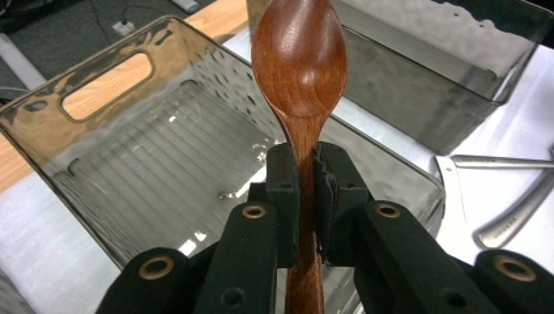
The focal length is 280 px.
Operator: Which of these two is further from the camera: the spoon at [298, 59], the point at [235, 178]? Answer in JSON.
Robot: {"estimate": "point at [235, 178]"}
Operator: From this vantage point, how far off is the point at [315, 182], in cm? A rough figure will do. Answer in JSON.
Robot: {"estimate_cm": 9}
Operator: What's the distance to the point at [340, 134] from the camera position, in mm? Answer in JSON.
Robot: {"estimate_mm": 205}
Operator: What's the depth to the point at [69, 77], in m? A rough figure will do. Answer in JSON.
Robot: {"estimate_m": 0.21}
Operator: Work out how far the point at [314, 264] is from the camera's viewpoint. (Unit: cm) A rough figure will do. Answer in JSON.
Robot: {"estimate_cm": 8}
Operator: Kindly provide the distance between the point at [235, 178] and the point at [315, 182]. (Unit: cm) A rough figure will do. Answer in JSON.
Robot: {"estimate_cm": 17}
